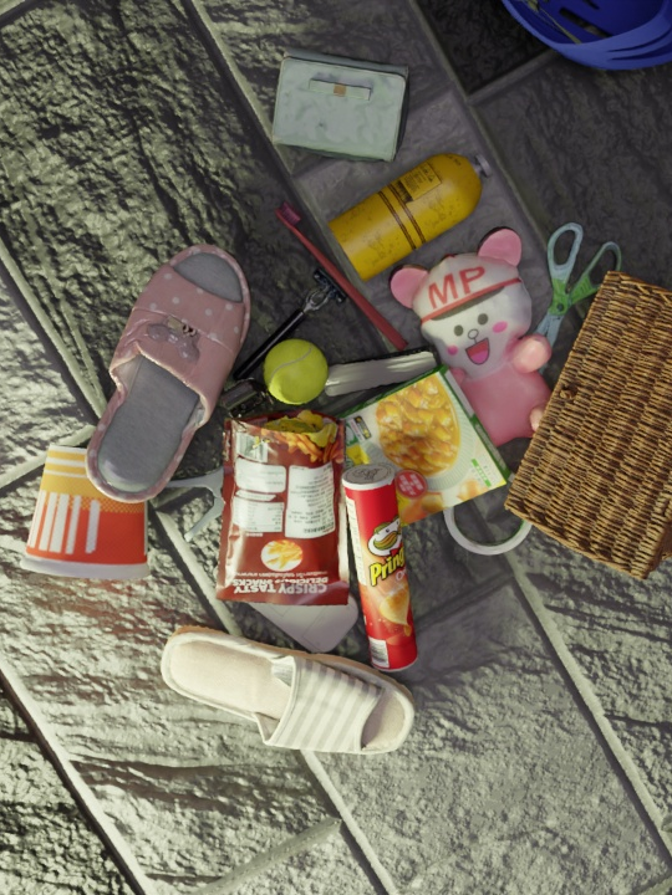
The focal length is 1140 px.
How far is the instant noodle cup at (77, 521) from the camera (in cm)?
113.6
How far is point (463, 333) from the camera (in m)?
1.095
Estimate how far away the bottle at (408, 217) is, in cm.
112.7
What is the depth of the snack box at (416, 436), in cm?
114.1
